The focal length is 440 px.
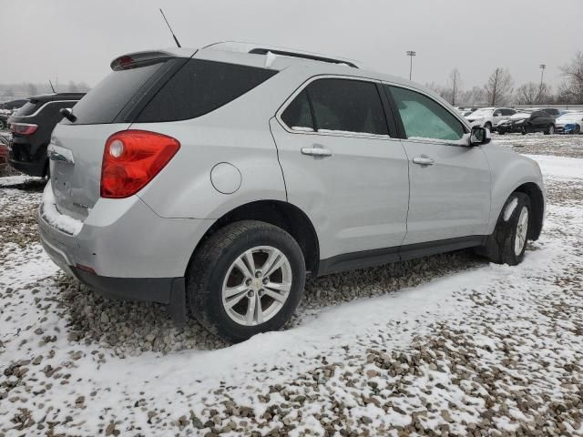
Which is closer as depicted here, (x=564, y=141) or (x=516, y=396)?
(x=516, y=396)

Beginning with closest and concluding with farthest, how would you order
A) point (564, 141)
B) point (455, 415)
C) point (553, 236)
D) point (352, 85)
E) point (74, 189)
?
1. point (455, 415)
2. point (74, 189)
3. point (352, 85)
4. point (553, 236)
5. point (564, 141)

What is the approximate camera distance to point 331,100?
3062mm

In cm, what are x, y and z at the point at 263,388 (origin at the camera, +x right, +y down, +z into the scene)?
(-14, 88, 229)

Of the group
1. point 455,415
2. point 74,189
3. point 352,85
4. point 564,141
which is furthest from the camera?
point 564,141

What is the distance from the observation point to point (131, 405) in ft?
7.08

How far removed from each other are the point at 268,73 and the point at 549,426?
2445mm

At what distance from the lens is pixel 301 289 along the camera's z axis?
2.83 meters

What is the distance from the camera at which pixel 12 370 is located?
2430 mm

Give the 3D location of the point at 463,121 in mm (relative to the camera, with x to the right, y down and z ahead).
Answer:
(1555, -878, 4000)

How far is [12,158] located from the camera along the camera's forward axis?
7438 millimetres

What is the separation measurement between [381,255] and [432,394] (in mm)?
1232

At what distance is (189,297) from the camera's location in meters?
2.48

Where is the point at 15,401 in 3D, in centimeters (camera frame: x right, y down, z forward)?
(-136, 91, 218)

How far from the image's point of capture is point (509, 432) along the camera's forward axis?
2029 mm

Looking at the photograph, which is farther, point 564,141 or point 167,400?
point 564,141

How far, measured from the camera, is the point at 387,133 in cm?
330

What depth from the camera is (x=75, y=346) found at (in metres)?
2.65

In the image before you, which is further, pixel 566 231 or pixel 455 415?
pixel 566 231

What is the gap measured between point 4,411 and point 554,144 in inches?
911

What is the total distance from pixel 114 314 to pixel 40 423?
104cm

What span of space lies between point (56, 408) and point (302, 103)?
7.21 feet

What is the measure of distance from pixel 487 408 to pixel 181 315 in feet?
5.46
